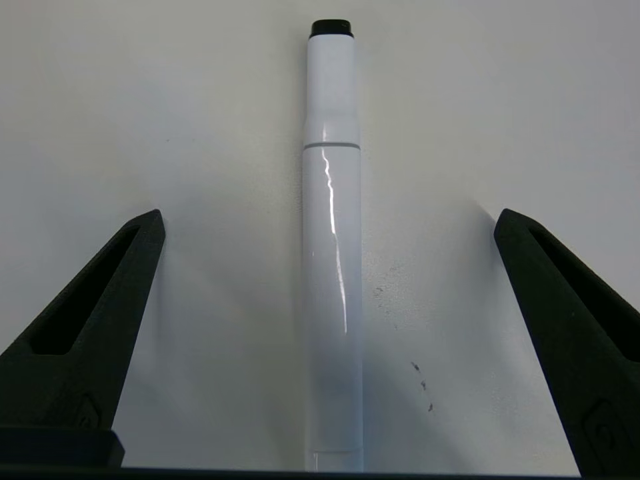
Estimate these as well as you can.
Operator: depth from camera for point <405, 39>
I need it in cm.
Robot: It's 15.3 cm away.
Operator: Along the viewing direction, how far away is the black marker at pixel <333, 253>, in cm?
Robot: It's roughly 12.9 cm from the lens.
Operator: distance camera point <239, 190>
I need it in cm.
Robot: Estimated at 13.8 cm.
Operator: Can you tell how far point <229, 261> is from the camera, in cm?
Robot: It's about 13.5 cm away.
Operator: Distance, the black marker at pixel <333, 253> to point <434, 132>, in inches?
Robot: Straight line: 2.2 in.
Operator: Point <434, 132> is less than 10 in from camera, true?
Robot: Yes
